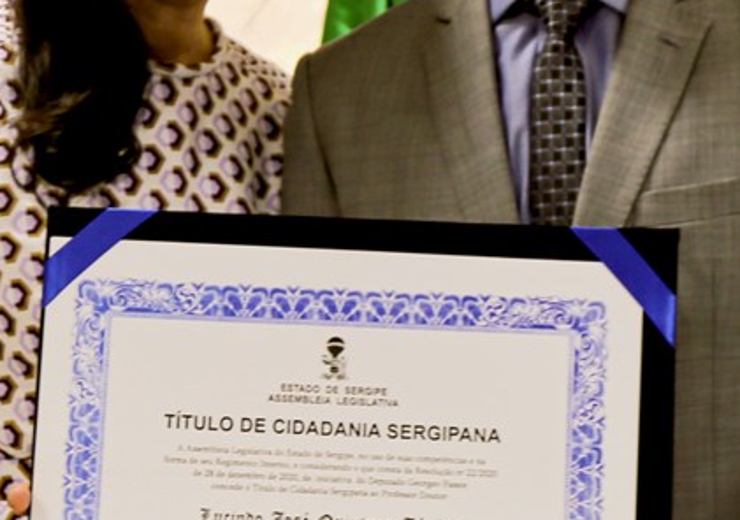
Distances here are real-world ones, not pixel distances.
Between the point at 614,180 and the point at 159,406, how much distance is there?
44 cm

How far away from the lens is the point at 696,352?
1.60 metres

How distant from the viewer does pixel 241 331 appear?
1.49 meters

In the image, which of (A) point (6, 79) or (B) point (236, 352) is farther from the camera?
(A) point (6, 79)

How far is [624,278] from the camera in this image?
1.44 metres

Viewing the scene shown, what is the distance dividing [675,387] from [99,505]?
495 mm

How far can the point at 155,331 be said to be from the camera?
150 cm

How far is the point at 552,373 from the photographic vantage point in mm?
1459

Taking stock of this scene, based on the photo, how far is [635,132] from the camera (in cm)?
161

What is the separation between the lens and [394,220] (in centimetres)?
153

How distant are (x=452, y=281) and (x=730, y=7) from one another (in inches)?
16.7

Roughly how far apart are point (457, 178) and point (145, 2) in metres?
0.43

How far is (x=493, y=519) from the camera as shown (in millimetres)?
1463

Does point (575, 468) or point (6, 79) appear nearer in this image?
point (575, 468)

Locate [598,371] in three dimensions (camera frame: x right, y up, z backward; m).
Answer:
(0.18, -0.09, -1.45)

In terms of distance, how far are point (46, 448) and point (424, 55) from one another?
0.53 metres

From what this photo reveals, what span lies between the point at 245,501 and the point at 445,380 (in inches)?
7.4

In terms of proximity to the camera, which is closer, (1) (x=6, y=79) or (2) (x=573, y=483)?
(2) (x=573, y=483)

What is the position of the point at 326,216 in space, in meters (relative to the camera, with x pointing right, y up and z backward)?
(-0.04, 0.04, -1.59)

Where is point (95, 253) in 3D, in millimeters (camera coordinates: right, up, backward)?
(-222, 5, -1499)

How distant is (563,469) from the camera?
146cm
